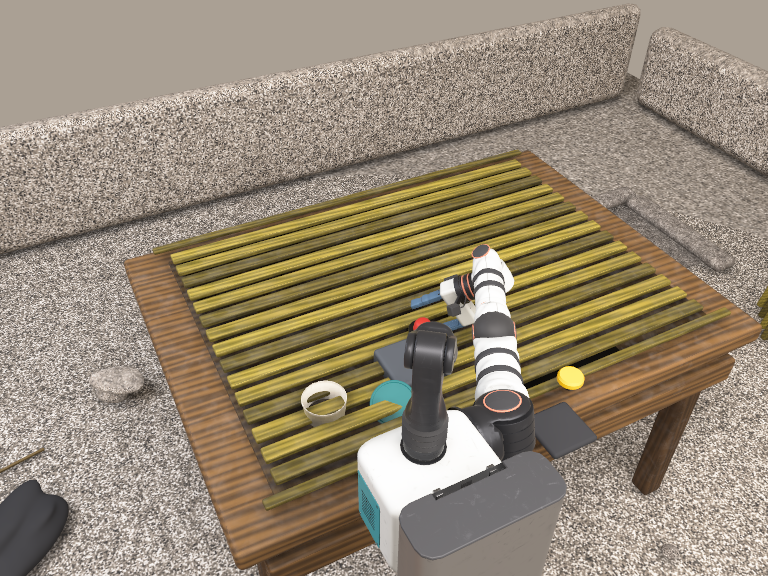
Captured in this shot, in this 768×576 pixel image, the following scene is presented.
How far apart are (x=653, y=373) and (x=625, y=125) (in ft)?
9.879

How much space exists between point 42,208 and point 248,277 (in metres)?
1.812

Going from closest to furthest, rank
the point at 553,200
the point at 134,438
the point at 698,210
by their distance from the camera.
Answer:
the point at 553,200, the point at 134,438, the point at 698,210

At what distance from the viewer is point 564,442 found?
61.33 inches

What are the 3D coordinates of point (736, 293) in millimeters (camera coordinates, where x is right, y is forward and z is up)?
(1569, 3171, -24)

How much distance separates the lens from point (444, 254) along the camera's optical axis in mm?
2045

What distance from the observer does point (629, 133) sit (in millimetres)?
4299

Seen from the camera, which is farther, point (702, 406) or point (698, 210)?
point (698, 210)

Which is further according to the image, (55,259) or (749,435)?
(55,259)

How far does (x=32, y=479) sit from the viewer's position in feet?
7.918

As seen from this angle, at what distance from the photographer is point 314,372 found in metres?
1.692

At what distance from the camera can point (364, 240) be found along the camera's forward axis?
6.872 ft

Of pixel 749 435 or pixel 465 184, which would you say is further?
pixel 749 435

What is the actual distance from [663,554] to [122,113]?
2.788 metres

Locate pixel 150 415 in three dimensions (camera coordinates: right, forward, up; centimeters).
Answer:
(-86.1, 262.7, -47.0)

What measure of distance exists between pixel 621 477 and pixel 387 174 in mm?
2116

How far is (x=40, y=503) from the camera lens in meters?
2.247

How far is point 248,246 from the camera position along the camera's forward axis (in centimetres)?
206.9

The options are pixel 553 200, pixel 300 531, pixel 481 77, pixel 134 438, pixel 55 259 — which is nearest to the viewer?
pixel 300 531

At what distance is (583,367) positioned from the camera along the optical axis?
5.575ft

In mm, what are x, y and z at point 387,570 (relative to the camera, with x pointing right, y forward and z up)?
(11, 2172, -861)

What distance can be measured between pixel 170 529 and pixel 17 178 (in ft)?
5.881

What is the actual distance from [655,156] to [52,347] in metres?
3.296
